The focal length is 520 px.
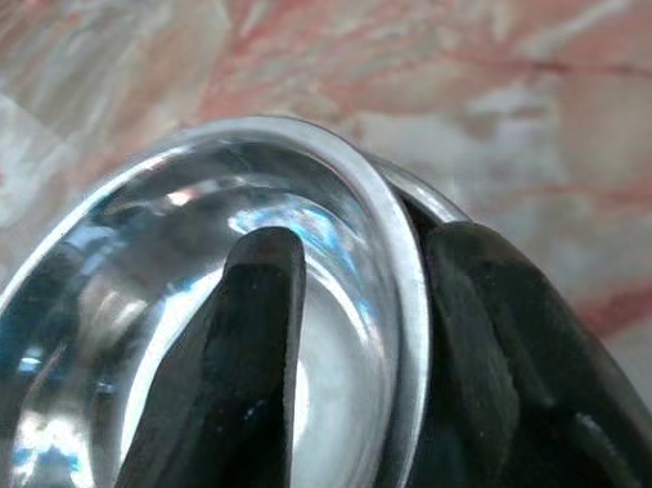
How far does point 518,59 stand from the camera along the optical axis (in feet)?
0.60

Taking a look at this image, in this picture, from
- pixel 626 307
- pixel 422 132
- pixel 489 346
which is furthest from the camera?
pixel 422 132

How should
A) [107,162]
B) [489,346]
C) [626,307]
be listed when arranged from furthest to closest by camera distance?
1. [107,162]
2. [626,307]
3. [489,346]

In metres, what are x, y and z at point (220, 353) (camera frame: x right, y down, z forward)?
(-0.013, 0.013, 0.062)

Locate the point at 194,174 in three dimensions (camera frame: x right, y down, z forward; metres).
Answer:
(-0.037, -0.020, 0.146)

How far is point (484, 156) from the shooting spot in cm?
16.8

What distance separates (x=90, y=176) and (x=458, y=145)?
0.21 m

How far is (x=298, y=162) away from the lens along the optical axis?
123 mm

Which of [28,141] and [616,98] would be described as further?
[28,141]

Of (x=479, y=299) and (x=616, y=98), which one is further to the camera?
(x=616, y=98)

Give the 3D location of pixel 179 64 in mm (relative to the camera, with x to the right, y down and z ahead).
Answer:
(-86, -105, 301)

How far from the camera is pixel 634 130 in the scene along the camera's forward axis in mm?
150

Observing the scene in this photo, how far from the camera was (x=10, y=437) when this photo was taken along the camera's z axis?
0.466ft

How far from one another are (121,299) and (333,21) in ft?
0.54

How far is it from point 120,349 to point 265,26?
190 millimetres

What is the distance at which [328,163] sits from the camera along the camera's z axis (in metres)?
0.11

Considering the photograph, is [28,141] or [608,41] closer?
[608,41]

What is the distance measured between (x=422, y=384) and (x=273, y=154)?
73mm

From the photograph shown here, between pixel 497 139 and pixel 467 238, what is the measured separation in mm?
94

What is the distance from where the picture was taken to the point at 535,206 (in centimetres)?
15.1

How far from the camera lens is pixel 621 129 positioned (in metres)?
0.15

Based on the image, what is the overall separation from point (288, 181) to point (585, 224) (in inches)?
3.19

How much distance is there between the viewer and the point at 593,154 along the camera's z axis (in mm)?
152
